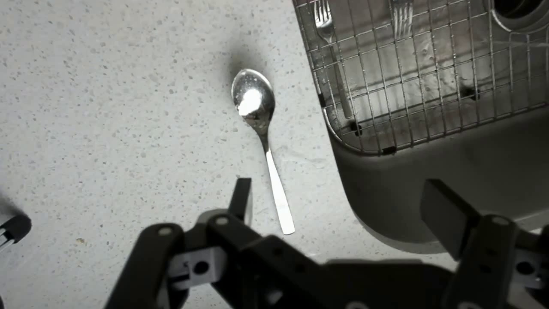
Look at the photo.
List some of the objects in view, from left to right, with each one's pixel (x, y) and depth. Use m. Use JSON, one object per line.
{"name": "black plastic object", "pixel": [18, 226], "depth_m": 0.272}
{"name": "silver spoon", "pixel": [252, 94], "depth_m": 0.243}
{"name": "metal fork", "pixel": [324, 26], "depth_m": 0.444}
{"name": "black plastic object", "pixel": [354, 126], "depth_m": 0.500}
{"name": "metal wire rack", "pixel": [457, 70], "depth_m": 0.479}
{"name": "gray sink", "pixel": [460, 100], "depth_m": 0.496}
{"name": "black plastic object", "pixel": [466, 92], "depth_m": 0.492}

